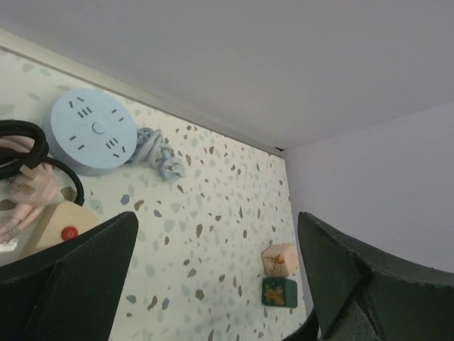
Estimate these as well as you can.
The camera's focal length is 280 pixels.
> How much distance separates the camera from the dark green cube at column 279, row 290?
56.2 cm
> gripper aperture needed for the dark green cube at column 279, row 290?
7.4 cm
